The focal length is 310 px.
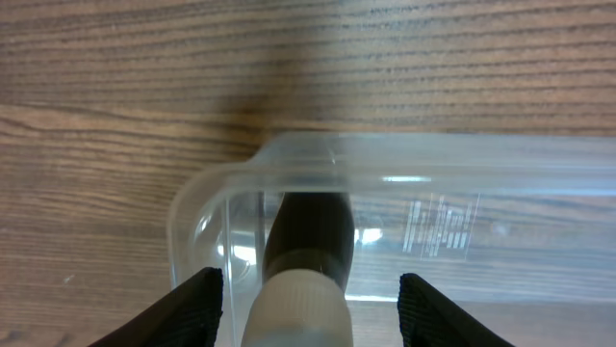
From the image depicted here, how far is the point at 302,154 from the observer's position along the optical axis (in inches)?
7.05

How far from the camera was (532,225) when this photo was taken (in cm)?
19.4

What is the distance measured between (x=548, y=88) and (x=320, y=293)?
17.4 centimetres

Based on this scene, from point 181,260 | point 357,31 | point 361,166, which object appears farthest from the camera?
point 181,260

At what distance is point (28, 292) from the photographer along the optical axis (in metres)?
0.210

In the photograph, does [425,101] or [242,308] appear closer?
[425,101]

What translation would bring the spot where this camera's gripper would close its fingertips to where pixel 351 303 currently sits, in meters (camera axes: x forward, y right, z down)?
(0.118, 0.030, 0.054)

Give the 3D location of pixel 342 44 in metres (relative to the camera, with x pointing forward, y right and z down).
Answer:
(0.161, 0.017, -0.067)

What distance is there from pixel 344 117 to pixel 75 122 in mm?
150

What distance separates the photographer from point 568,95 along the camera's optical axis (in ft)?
0.555

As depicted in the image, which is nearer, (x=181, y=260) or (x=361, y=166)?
(x=361, y=166)

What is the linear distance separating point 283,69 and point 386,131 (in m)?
0.065

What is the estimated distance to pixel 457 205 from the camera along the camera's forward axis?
18.9 cm

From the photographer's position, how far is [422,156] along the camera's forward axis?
0.179 meters

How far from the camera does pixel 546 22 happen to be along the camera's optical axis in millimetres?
158

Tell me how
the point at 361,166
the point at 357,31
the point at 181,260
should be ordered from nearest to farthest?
the point at 357,31
the point at 361,166
the point at 181,260

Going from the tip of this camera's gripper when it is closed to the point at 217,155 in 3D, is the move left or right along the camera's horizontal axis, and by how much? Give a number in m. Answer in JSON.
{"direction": "left", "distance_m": 0.052}

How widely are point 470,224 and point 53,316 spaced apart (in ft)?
0.946

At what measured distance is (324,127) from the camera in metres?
0.175

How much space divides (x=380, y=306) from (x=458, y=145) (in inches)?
4.70

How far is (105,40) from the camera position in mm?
160

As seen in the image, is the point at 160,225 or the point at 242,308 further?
the point at 242,308

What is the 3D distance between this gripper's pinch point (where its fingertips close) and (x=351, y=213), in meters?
0.098

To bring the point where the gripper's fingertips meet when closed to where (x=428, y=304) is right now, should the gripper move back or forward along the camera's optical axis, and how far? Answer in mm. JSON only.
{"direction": "back", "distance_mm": 23}

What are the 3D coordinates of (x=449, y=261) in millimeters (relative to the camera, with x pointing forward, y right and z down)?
(202, 91, 57)

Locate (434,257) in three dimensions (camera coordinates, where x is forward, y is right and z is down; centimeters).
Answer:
(20.1, 8.1, 5.4)

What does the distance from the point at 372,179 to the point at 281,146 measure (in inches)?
2.21
